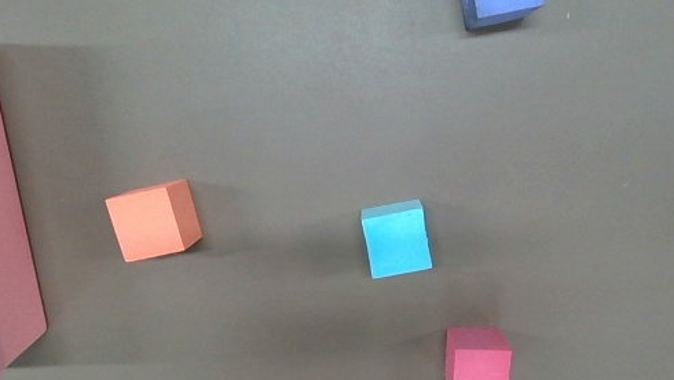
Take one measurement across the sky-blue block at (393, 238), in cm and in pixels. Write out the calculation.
True size ≈ 5.6 cm
Endpoints: (367, 244), (425, 233)
Size in pixels = sqrt((425 - 367)^2 + (244 - 233)^2) = 59 px
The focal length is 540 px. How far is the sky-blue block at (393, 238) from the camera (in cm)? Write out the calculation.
Depth = focal length * true size / size in pixels = 540 * 5.6 / 59 = 51.3 cm
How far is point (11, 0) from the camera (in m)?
0.499
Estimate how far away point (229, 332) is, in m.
0.598
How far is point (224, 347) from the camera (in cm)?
60.4
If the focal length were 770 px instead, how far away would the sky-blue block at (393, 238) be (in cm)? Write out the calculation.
Depth = focal length * true size / size in pixels = 770 * 5.6 / 59 = 73.1 cm
